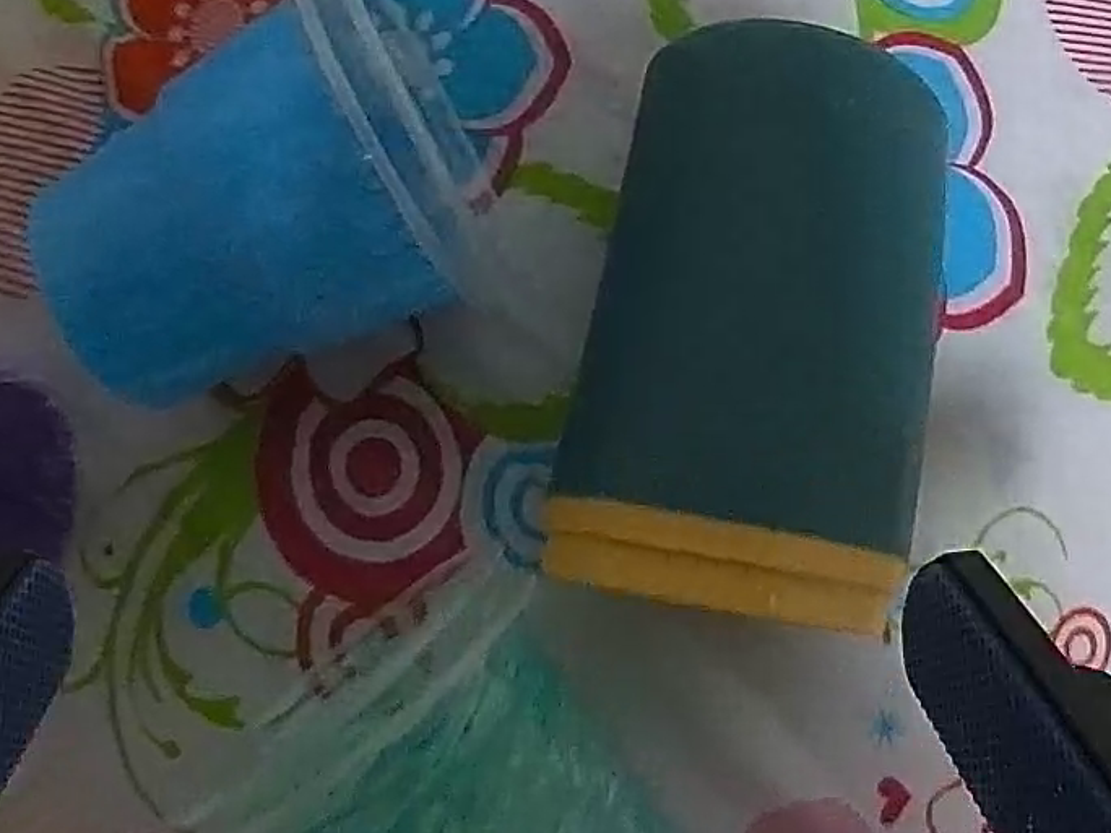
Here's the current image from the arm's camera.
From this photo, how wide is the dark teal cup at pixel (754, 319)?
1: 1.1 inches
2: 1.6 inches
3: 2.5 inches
3: 2.5 inches
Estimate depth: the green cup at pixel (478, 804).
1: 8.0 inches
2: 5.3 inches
2: 5.3 inches
